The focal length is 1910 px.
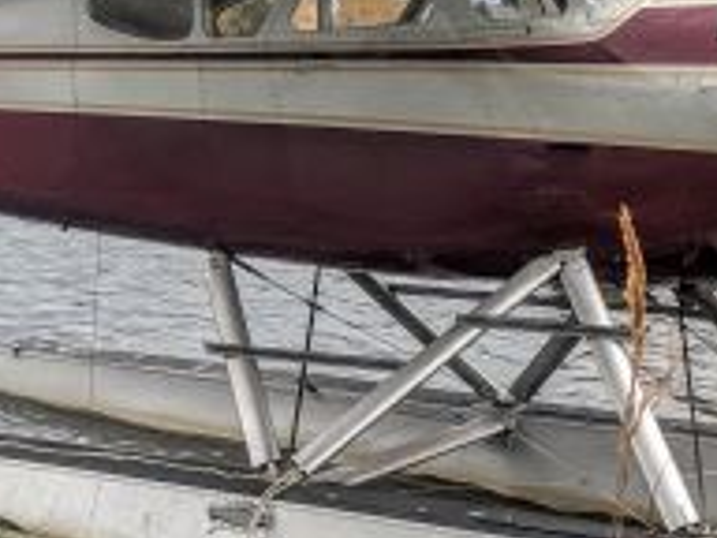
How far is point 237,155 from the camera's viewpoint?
825 centimetres

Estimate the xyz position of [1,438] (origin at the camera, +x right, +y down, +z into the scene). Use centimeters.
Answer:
(-158, 76, 845)

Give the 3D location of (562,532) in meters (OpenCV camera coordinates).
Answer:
(0.75, 0.98, 7.34)

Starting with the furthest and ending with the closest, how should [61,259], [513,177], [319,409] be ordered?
[61,259] → [319,409] → [513,177]

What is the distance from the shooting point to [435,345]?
26.0ft

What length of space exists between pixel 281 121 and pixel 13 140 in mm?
1462

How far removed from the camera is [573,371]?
15.6m

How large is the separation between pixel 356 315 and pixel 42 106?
10.4 metres

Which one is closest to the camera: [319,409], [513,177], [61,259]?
[513,177]

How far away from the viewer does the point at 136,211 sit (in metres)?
8.65

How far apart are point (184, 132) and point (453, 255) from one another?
130cm

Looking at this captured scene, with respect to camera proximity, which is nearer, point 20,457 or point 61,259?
point 20,457

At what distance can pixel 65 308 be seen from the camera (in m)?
17.7

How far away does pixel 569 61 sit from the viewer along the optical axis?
7.51 m

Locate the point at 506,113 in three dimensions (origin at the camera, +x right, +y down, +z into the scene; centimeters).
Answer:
(58, -61, 763)

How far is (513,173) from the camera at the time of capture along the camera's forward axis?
303 inches

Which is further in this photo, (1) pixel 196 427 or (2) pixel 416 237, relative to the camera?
(1) pixel 196 427

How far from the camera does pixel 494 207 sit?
780 centimetres

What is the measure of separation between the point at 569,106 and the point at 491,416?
5.91 ft

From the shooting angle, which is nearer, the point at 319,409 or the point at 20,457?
the point at 20,457

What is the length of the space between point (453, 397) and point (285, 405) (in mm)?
927

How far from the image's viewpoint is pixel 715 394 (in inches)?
604

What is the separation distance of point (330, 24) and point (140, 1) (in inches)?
38.8
